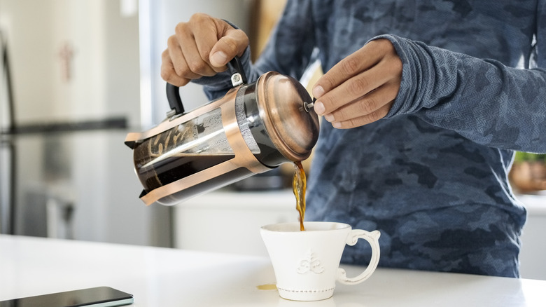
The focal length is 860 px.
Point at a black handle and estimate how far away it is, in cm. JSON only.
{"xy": [176, 92], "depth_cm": 105.6}
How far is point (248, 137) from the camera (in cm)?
92.3
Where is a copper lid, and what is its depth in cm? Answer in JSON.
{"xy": [287, 115], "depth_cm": 90.9}
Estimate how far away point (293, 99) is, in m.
0.92
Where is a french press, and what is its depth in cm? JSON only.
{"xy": [225, 137], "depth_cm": 94.0}
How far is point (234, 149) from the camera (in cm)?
93.8
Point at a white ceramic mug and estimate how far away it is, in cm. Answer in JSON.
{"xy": [314, 256], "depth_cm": 90.0}
